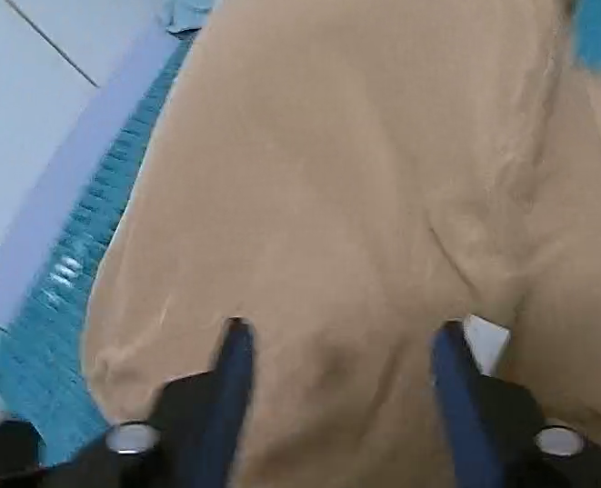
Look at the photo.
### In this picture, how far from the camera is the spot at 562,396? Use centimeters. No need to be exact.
14 cm

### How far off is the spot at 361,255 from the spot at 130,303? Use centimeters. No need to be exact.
11 cm

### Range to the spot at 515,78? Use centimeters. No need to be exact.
16 cm

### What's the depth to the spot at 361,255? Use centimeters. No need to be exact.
18 cm

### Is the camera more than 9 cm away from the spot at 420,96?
yes

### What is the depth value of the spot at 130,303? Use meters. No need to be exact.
0.24 m

